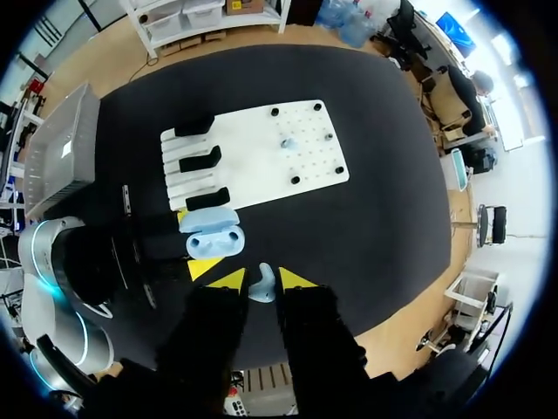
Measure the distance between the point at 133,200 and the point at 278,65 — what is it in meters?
0.373

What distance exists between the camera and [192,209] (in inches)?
9.49

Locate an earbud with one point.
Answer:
(262, 284)

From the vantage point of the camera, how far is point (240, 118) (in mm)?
277

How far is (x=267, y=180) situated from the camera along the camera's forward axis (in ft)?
0.911

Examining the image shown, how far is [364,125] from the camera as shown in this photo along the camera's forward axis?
308 millimetres

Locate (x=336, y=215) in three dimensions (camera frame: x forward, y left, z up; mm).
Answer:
(293, -114, -19)

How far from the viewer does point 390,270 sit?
11.92 inches

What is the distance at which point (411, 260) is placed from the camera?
311 mm

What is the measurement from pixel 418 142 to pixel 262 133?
15.42 inches

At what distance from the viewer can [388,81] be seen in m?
0.329

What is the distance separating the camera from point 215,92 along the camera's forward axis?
0.922 ft

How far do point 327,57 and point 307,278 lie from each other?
1.540ft

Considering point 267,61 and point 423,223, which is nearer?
point 267,61

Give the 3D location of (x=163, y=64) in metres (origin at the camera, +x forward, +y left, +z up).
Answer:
(1.017, 0.875, 1.166)

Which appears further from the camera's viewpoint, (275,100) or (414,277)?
(414,277)

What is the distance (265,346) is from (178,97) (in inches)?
19.43
